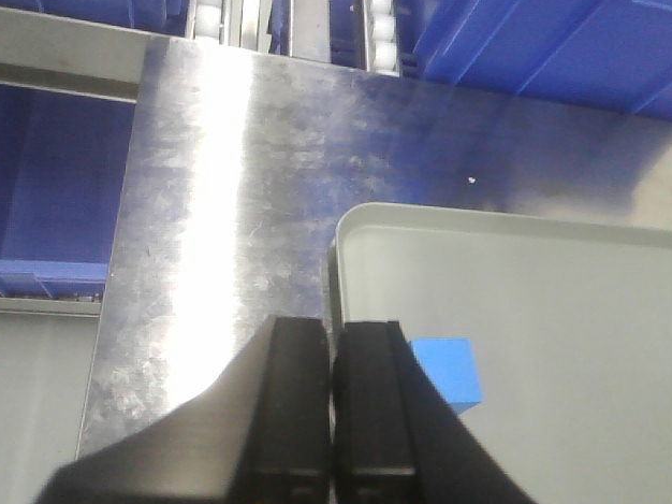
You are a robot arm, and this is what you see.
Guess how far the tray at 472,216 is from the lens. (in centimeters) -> 38.7 cm
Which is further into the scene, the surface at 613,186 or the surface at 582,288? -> the surface at 613,186
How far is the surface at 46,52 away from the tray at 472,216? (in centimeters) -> 36.8 cm
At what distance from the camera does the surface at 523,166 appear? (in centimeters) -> 46.2 cm
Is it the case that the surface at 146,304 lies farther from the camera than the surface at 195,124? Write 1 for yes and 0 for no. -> 0
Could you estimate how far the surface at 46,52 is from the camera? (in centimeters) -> 43.1 cm
